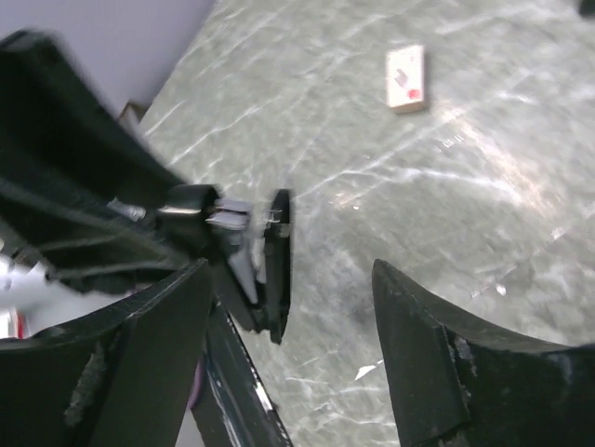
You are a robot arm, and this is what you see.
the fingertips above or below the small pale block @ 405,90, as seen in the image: below
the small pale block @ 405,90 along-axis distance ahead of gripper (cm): 21
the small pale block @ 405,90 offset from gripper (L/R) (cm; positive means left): -9
